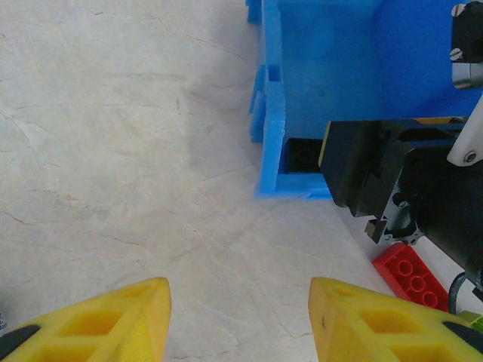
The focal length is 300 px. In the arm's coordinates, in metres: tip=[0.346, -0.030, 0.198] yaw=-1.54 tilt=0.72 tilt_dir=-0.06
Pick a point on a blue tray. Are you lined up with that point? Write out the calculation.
Blue tray: pixel (339, 59)
Spot straight below the gripper: (223, 273)
Error right in the image ≈ 0.123 m
Error up in the image ≈ 0.214 m
Image right, in the arm's axes = (cos(yaw), sin(yaw)) = (cos(-1.54), sin(-1.54)) = (0.031, -1.000)
Image up, in the arm's axes = (-sin(yaw), cos(yaw)) = (1.000, 0.031)
Move = error right * image right + error up * image up = 0.123 * (0.031, -1.000) + 0.214 * (1.000, 0.031) = (0.218, -0.116) m
New position = tip + move = (0.346, -0.030) + (0.218, -0.116) = (0.564, -0.146) m
Length of the move = sqrt(0.218^2 + (-0.116)^2) = 0.247 m
Lined up (within 0.02 m)? 0.247 >= 0.02, so no
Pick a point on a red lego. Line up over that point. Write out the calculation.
Red lego: pixel (406, 274)
Spot straight below the gripper: (223, 273)
Error right in the image ≈ 0.157 m
Error up in the image ≈ -0.003 m
Image right, in the arm's axes = (cos(yaw), sin(yaw)) = (cos(-1.54), sin(-1.54)) = (0.031, -1.000)
Image up, in the arm's axes = (-sin(yaw), cos(yaw)) = (1.000, 0.031)
Move = error right * image right + error up * image up = 0.157 * (0.031, -1.000) + (-0.003) * (1.000, 0.031) = (0.002, -0.157) m
New position = tip + move = (0.346, -0.030) + (0.002, -0.157) = (0.348, -0.187) m
Length of the move = sqrt(0.002^2 + (-0.157)^2) = 0.157 m
Lined up before the move (within 0.02 m)? 0.157 >= 0.02, so no
